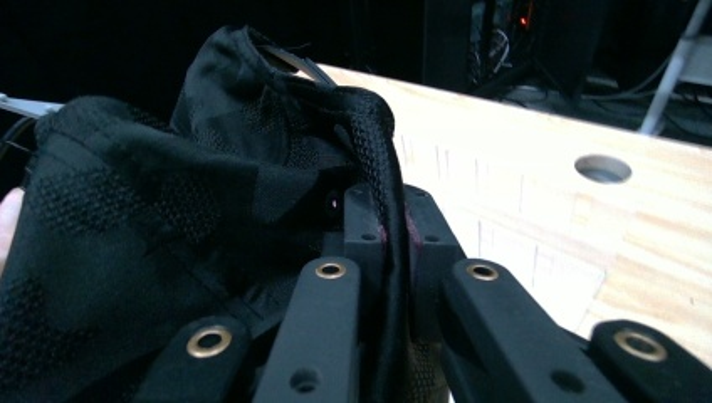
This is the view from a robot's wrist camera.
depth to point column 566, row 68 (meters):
1.516
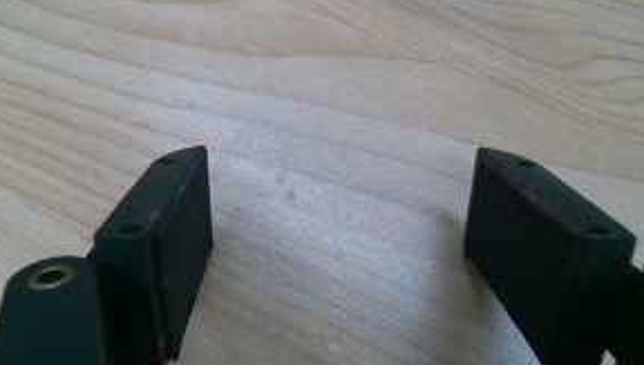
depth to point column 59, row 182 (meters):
0.118
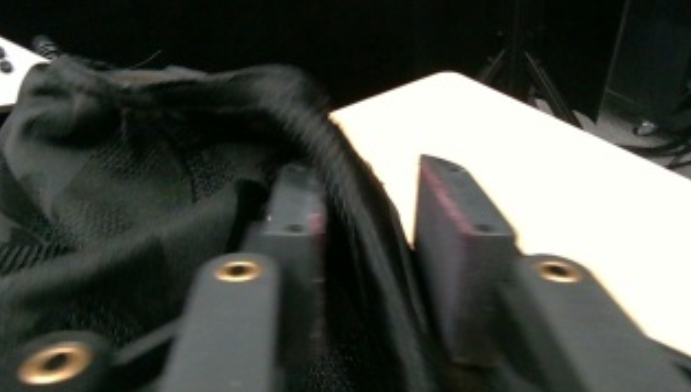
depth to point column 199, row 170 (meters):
0.108
